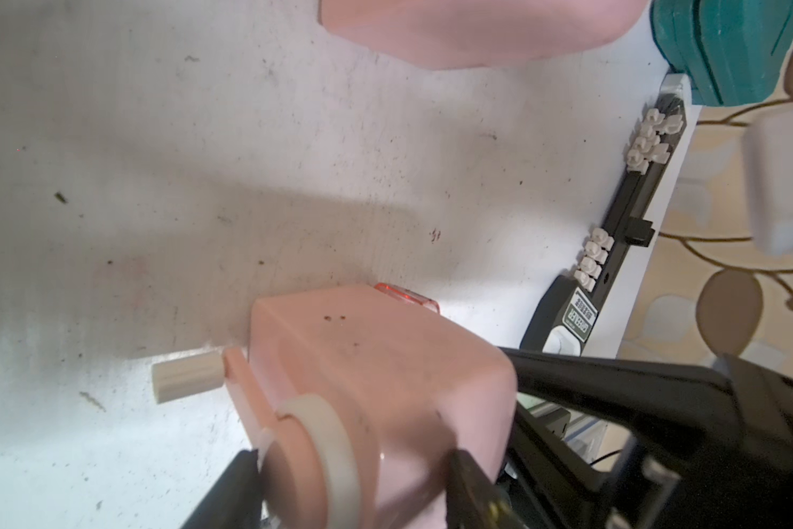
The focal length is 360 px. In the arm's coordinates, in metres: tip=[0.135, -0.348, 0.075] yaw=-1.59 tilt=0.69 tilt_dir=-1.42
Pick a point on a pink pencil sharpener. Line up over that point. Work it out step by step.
Pink pencil sharpener: at (375, 392)
Going straight down, the gripper lands at: (354, 469)
Error right in the image ≈ 0.006 m
Error up in the image ≈ 0.022 m
Image right, in the arm's axes = (cos(yaw), sin(yaw)) = (cos(-1.59), sin(-1.59)) = (-0.019, -1.000)
Image up, in the arm's axes = (-sin(yaw), cos(yaw)) = (1.000, -0.019)
Move = error right · image right + error up · image up = 0.006 · (-0.019, -1.000) + 0.022 · (1.000, -0.019) = (0.022, -0.006) m
New position = tip + move = (0.135, -0.348) + (0.022, -0.006) = (0.157, -0.354) m
Distance to move = √(0.022² + (-0.006)²) = 0.023 m
Lined up already (within 0.02 m)? 0.023 ≥ 0.02, so no
